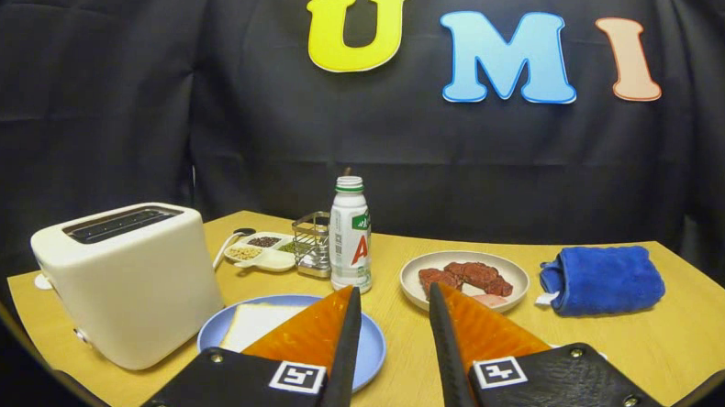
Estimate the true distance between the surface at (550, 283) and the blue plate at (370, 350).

0.302 m

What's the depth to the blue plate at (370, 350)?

0.291 m

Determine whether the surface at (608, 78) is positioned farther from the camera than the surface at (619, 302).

Yes

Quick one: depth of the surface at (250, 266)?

0.512 m

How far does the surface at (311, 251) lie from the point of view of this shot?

0.509 m

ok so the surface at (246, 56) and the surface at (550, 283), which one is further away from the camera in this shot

The surface at (246, 56)

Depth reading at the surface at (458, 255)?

0.533 m

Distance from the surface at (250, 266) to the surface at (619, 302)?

0.606 m

